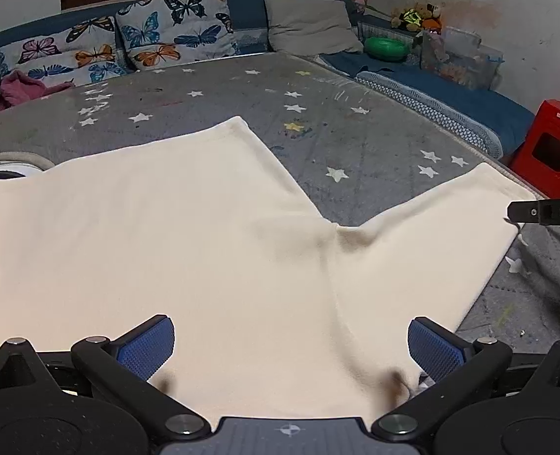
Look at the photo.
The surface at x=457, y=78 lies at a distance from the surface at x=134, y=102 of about 180.5 centimetres.
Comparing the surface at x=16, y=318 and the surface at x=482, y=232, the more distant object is the surface at x=482, y=232.
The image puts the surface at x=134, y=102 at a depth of 45.1 centimetres.
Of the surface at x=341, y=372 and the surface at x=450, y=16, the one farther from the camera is the surface at x=450, y=16.
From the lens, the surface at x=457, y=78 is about 169.0 centimetres away.
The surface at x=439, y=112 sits 138.7 centimetres from the camera.
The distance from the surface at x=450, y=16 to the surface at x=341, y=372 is 233.2 centimetres.
